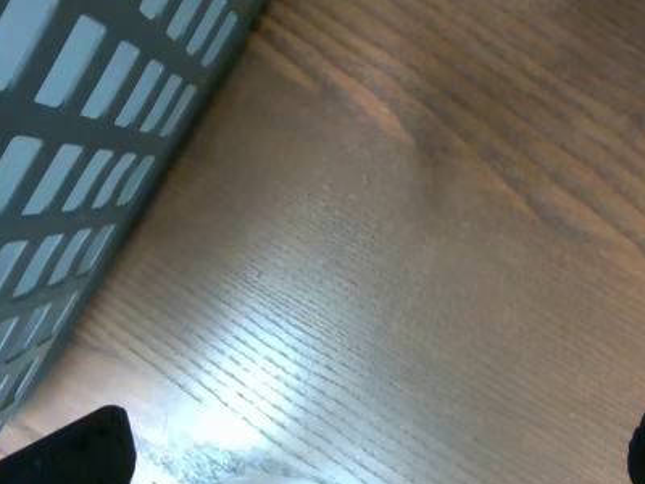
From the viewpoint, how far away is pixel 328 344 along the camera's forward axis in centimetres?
28.9

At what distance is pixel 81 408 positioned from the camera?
1.014ft

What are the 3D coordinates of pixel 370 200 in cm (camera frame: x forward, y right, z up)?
(28.2, 2.6, 2.2)

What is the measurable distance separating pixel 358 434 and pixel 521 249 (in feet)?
0.446

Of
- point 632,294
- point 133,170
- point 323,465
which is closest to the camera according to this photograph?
point 133,170

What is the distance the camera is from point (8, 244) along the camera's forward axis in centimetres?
17.4

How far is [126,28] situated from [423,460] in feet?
0.818

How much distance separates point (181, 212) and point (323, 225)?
78 mm

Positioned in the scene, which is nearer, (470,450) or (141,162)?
(141,162)

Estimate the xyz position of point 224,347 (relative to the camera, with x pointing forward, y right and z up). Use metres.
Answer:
(0.296, -0.053, -0.059)

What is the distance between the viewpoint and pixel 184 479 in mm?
303

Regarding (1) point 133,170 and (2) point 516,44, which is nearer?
(1) point 133,170

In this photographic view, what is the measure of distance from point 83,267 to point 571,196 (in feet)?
0.799

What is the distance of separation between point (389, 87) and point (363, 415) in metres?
0.179

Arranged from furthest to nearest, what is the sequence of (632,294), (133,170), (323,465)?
(323,465)
(632,294)
(133,170)

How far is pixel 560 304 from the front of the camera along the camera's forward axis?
0.270 m

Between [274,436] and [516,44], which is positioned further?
[274,436]

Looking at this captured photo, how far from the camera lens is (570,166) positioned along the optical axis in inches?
10.49

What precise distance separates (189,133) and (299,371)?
0.470 ft

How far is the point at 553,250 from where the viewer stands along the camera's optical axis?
270mm

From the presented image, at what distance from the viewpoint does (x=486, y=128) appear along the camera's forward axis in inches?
10.69

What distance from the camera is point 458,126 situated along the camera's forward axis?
0.897ft

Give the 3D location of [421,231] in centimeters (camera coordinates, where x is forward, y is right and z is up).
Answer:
(27.9, 5.4, 0.6)
